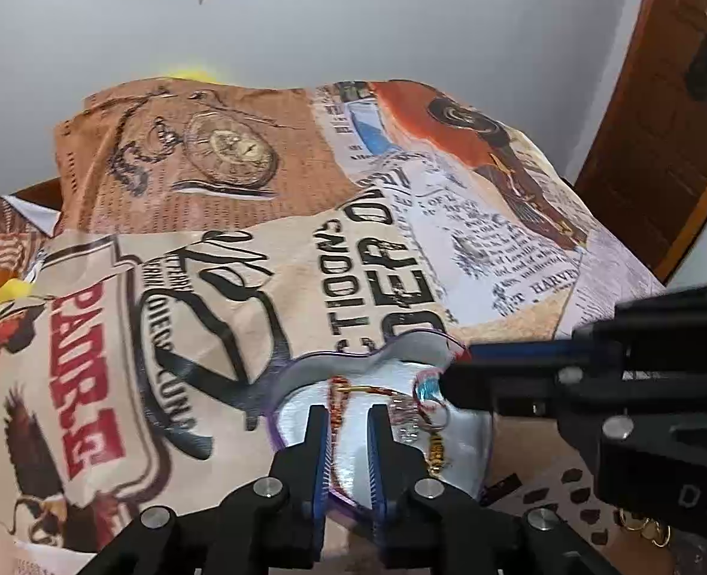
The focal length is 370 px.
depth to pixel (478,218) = 0.313 metres
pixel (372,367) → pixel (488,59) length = 1.642 metres
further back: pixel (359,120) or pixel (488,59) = pixel (488,59)
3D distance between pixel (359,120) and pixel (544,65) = 1.429 metres
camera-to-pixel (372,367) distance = 0.170 metres
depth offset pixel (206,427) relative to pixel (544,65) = -1.217 metres
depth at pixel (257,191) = 0.414 metres
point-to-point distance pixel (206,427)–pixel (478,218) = 0.273 metres
